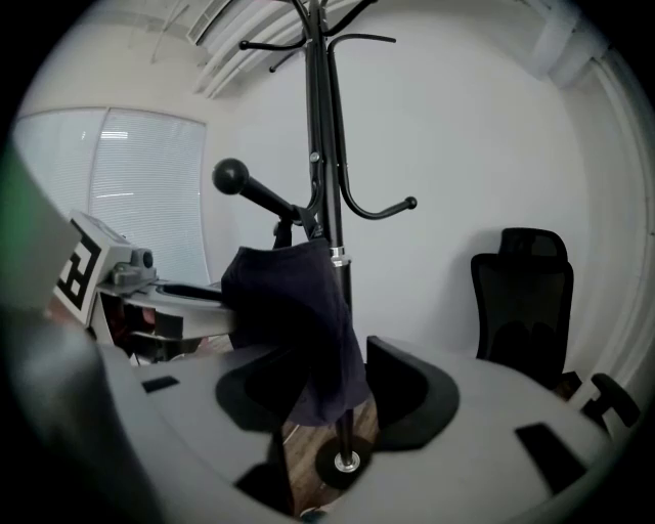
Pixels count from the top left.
The picture puts point (445, 297) at a depth of 26.0 inches.
A string stretched from point (437, 135) to point (284, 261) would measure 36.0 inches.
Point (209, 321) sits 3.9 inches from the camera.
Taking depth into account, point (441, 334) and point (209, 321) are 39.0 inches apart.
From point (345, 276) to point (231, 333) it is 5.6 inches.
Point (284, 261) sits 4.1 inches from the camera.
